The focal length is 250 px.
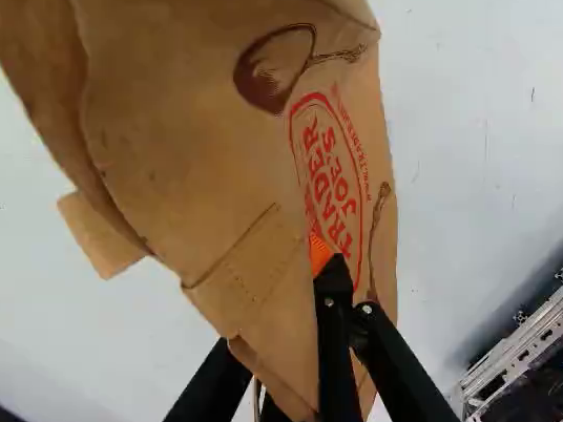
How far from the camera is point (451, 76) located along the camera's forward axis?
0.293 meters

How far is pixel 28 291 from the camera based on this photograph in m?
0.509

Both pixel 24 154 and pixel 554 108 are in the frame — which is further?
pixel 24 154

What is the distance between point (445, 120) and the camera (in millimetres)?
315

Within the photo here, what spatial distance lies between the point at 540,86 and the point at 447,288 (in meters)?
0.336

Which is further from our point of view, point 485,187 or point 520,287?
point 520,287

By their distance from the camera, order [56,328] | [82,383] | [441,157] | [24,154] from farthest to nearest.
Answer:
[82,383] > [56,328] > [24,154] > [441,157]

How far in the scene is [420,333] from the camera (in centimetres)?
46.6

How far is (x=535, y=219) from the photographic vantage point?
353 mm

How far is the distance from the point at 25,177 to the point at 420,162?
589 mm

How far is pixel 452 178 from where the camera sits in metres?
0.345

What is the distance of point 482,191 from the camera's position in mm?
347

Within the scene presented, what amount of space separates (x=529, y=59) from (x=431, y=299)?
1.289ft

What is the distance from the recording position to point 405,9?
0.891ft

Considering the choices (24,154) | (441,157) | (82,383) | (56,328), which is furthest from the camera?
(82,383)

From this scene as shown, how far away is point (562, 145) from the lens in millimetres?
306

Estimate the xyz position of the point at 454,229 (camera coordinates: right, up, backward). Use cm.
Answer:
(27.9, -2.9, -37.5)

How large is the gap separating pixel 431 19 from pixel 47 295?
29.80 inches

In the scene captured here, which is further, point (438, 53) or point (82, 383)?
point (82, 383)

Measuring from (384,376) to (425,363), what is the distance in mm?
536

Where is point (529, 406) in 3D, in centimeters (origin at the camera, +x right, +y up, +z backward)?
(39.4, -31.4, -35.0)

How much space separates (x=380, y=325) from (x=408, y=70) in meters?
0.319

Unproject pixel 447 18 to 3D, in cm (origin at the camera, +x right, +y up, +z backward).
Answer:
(19.9, 23.2, -26.9)
